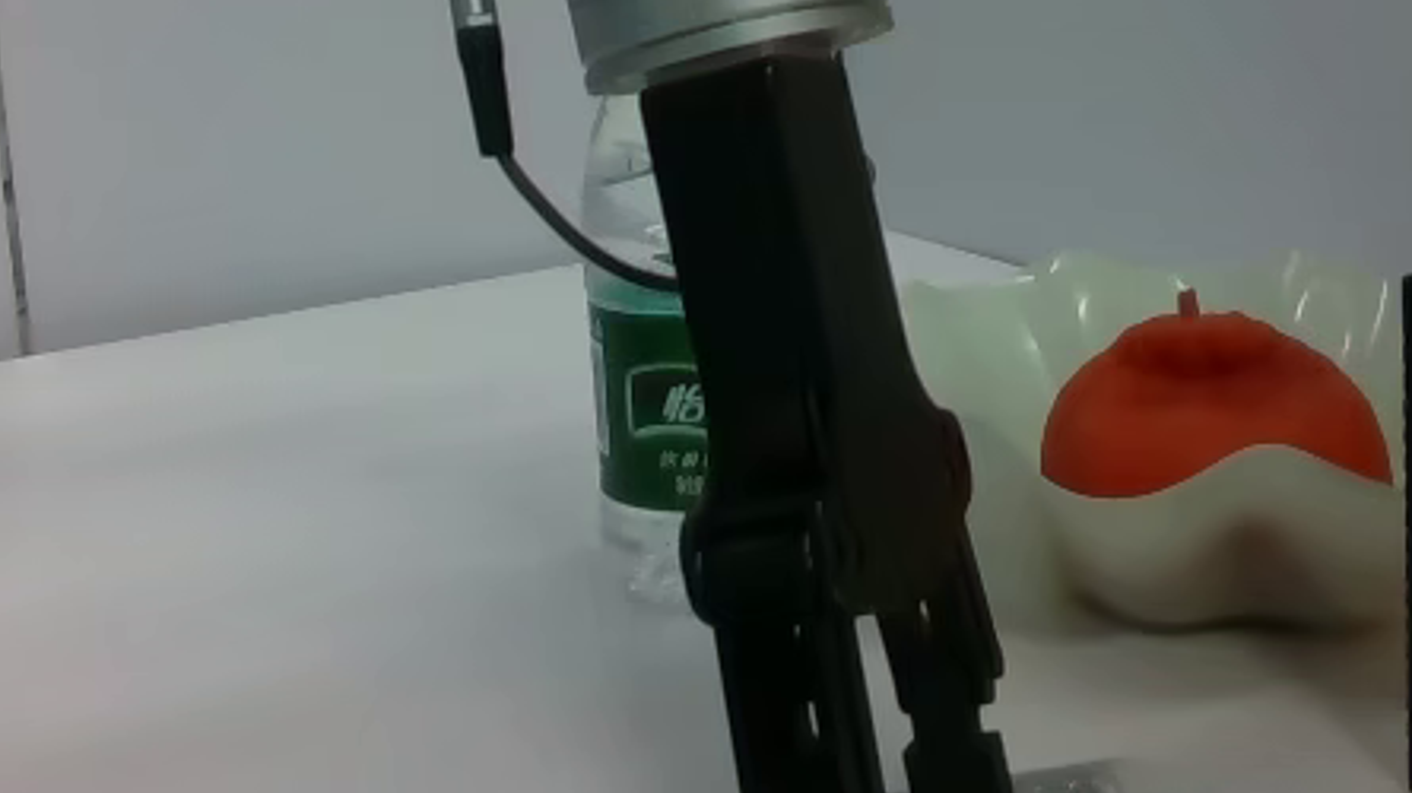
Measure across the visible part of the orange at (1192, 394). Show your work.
Physical size ≈ 7.6 cm
Edges: (1054, 401), (1352, 386)
Size in pixels = √((1352 − 1054)² + (401 − 386)²) = 298 px
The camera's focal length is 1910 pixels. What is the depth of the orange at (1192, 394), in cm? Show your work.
Distance = focal length × physical size ÷ size in pixels = 1910 × 7.6 ÷ 298 = 48.7 cm
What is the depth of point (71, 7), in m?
0.847
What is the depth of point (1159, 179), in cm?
81.1
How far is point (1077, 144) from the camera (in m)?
0.856
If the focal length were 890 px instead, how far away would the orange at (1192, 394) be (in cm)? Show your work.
Distance = focal length × physical size ÷ size in pixels = 890 × 7.6 ÷ 298 = 22.7 cm
